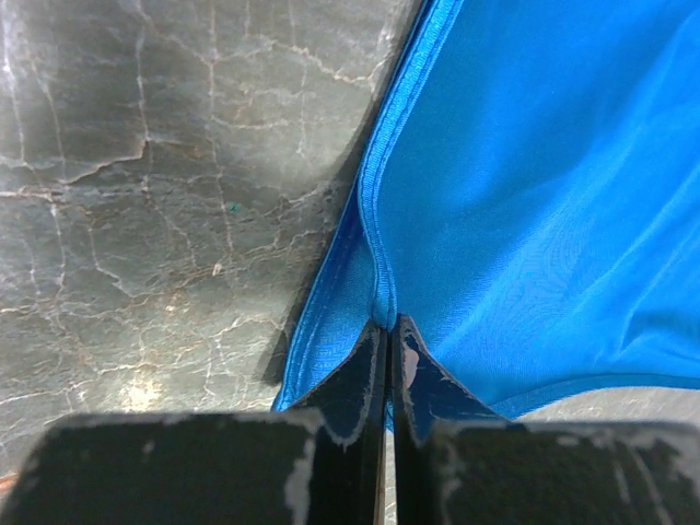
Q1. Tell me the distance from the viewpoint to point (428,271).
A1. Its depth is about 17.3 centimeters.

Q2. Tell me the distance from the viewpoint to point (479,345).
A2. Its depth is about 21.6 centimeters.

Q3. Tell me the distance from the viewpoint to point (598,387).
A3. Its depth is about 29.8 centimeters.

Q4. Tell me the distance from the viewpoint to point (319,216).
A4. Its depth is about 14.0 centimeters.

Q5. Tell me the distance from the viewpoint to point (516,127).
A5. Its depth is about 15.8 centimeters.

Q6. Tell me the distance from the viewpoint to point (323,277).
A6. Its depth is about 15.1 centimeters.

